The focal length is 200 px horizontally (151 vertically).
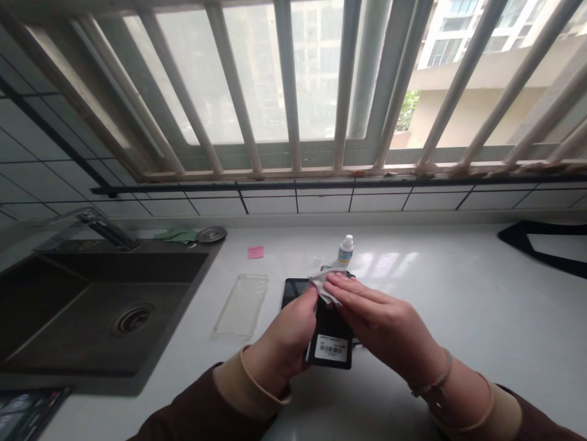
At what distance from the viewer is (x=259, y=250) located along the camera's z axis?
0.53 metres

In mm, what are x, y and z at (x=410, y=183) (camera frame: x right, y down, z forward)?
(294, -122, 484)

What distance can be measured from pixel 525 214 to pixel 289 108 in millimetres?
696

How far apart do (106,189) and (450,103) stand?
2.721ft

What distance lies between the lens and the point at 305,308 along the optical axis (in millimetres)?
252

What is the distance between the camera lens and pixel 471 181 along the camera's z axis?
472 mm

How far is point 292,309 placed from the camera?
0.26 metres

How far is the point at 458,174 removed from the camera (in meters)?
0.46

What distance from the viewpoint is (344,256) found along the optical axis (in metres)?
0.44

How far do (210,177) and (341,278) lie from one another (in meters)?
0.45

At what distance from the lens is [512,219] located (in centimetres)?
51.8

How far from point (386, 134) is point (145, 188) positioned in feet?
2.04

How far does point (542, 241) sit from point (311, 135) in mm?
662

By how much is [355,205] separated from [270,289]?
0.36 meters

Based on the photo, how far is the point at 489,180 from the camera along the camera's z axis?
1.530ft

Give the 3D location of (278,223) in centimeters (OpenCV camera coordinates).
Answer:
(-4.4, 1.3, 59.3)

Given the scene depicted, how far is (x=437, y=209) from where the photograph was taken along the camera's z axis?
547mm

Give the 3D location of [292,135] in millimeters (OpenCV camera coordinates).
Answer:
(-1, -244, 424)
